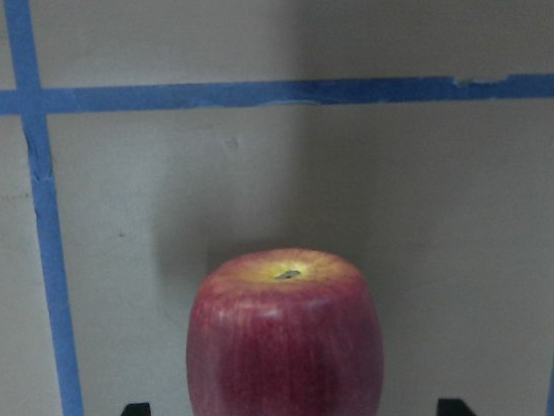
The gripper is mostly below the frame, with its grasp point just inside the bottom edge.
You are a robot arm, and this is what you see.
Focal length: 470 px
> how far sideways is the apple from the tool tip
About 0.2 centimetres left.
> Self-check: in my camera frame, up or down to aim at the apple?
The answer is up.
